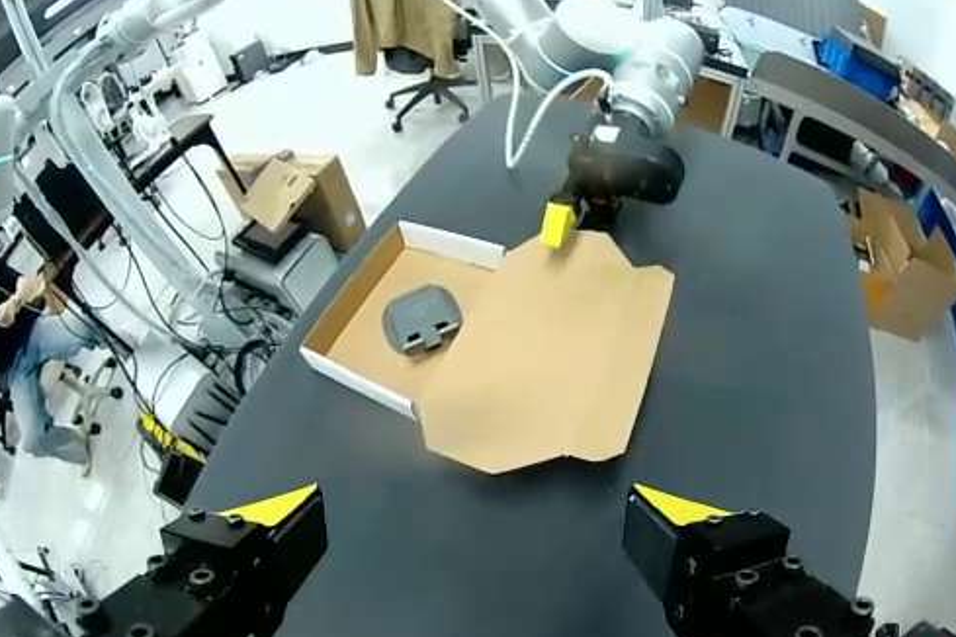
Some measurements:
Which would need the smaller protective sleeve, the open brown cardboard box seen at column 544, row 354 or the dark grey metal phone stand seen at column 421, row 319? the dark grey metal phone stand
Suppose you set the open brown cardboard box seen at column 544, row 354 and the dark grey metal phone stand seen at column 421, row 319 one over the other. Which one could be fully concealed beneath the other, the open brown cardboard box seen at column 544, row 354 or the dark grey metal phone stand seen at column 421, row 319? the dark grey metal phone stand
